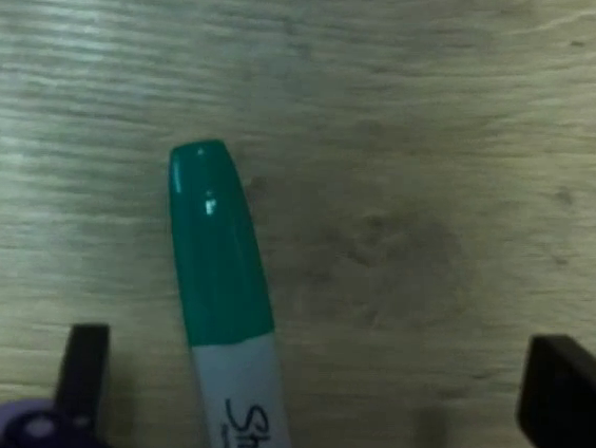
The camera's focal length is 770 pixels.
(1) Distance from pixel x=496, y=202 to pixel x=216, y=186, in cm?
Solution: 8.0
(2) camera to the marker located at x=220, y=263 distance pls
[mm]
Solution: 193
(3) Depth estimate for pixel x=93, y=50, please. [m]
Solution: 0.205
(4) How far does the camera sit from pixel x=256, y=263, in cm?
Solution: 19.9
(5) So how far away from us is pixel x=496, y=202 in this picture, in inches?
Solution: 8.9
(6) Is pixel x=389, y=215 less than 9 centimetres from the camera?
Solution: no
